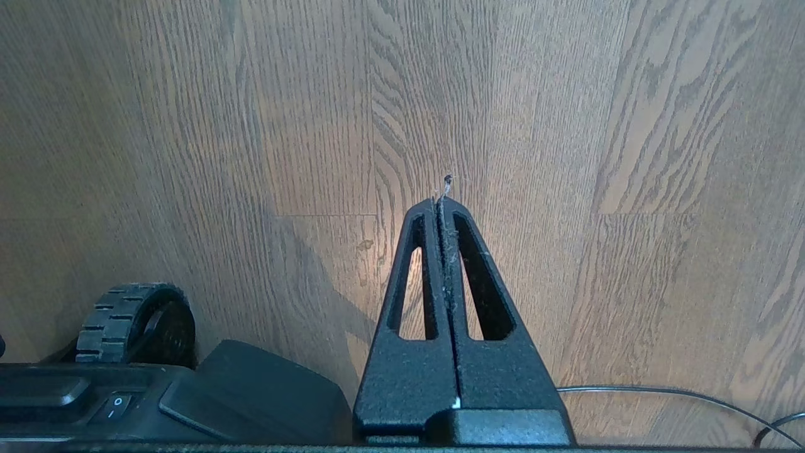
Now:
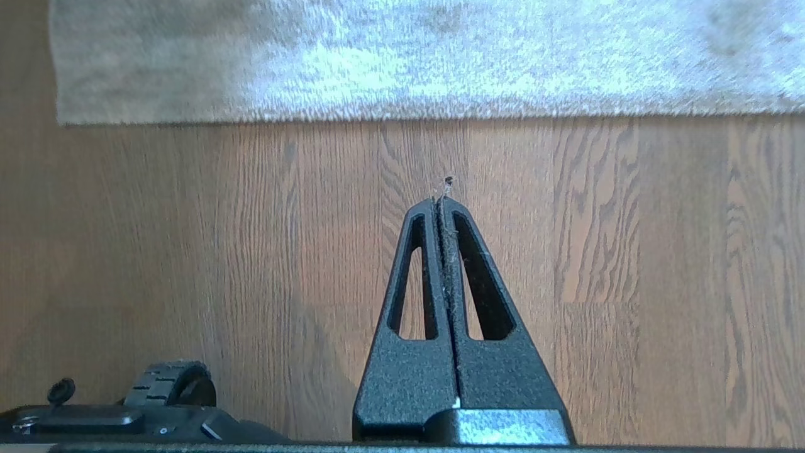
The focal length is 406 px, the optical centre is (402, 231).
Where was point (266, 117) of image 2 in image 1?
out of view
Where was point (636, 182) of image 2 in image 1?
[743, 50]
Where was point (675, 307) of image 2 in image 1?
[739, 219]
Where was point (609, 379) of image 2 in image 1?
[637, 295]
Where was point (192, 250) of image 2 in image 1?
[121, 149]
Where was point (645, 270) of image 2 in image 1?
[716, 175]
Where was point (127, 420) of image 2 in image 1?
[67, 399]
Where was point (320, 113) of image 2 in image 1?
out of view
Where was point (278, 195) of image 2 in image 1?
[222, 70]
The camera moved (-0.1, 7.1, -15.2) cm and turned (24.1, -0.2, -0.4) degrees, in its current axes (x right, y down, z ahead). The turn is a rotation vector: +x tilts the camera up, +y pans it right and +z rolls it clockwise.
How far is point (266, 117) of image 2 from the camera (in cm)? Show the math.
In image 1: out of view, so can't triangulate
Depth by eye ≈ 59.1 cm
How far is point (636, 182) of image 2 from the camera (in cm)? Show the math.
In image 1: (743, 50)
Lens distortion: small
Corrected for the turn = (743, 50) rotated by (-24.1, 0.2, 0.4) degrees = (717, 233)
Disparity in x = 717 − 636 = 81 px
Pixels from centre = 717 − 402 = 315 px
Depth = (focal length × move right − pixels from centre × move ahead) ÷ disparity = (406 × (-0.1) − 315 × (-15.2)) ÷ 81 = (-40.6 − (-4788)) ÷ 81 = 4747.4 ÷ 81 = 58.6 cm
